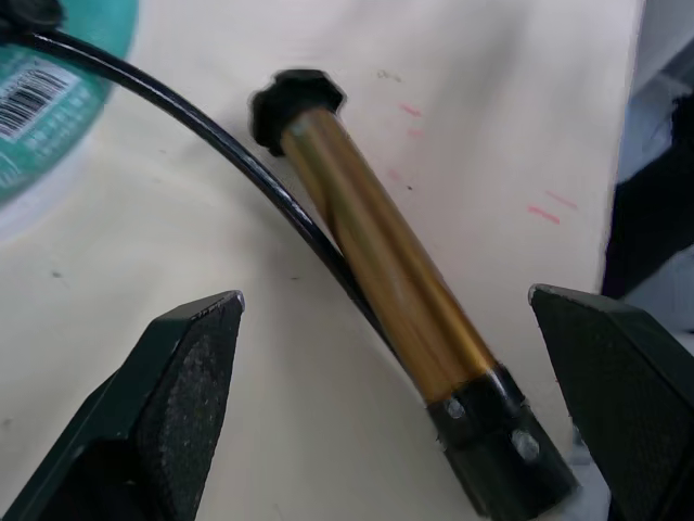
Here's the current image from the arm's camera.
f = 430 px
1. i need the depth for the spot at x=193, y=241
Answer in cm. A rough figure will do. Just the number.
17
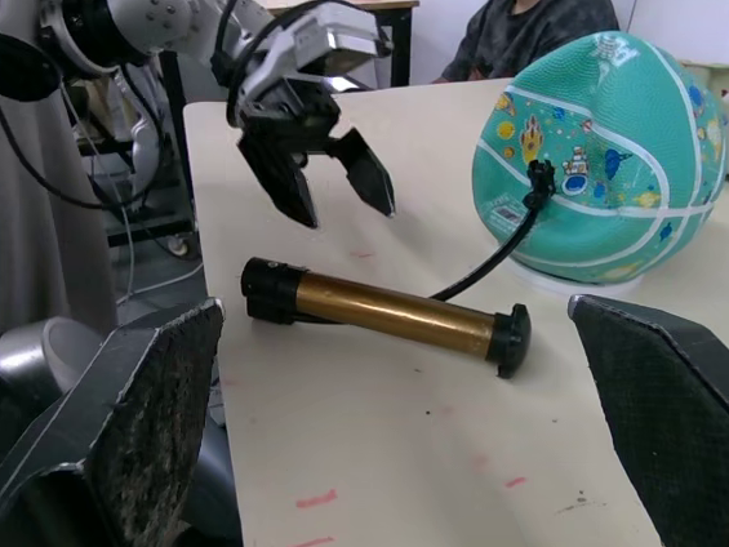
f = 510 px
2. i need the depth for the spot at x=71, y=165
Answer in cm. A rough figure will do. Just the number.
86
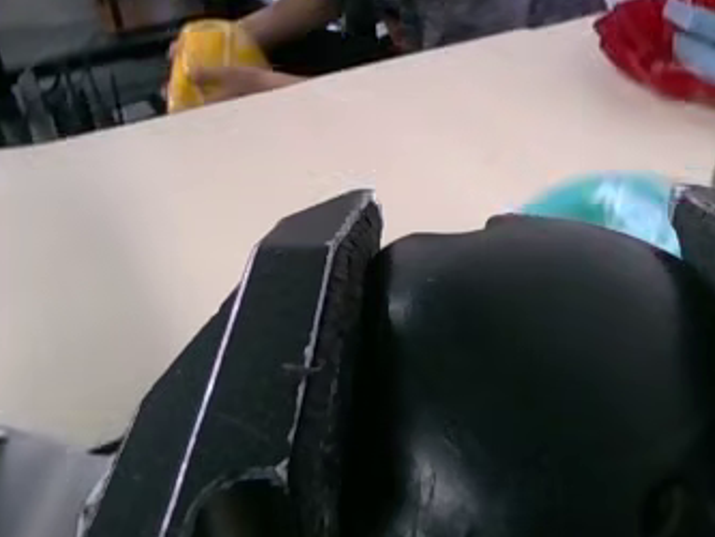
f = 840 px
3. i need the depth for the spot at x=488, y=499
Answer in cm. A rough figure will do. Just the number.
7
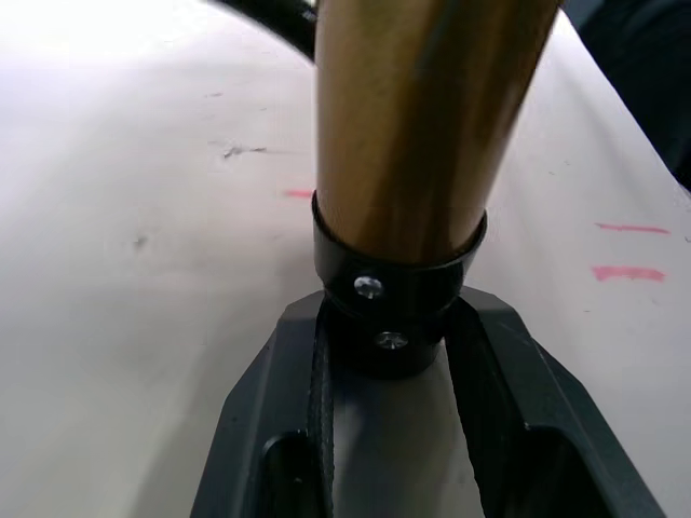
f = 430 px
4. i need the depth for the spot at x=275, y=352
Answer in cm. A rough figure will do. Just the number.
7
